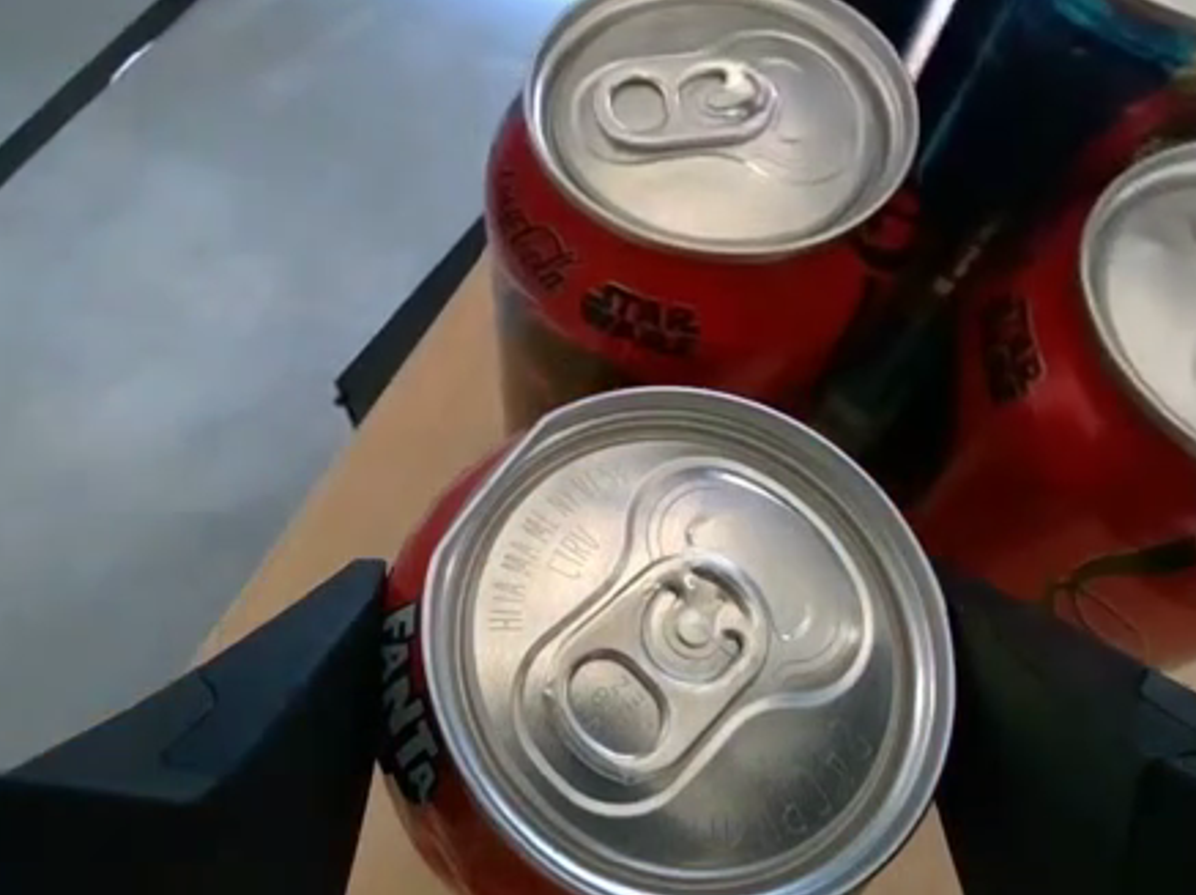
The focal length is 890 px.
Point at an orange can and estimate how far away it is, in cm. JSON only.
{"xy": [677, 658], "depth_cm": 8.4}
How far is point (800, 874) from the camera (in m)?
0.08
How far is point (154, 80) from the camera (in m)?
1.67
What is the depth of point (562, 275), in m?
0.12
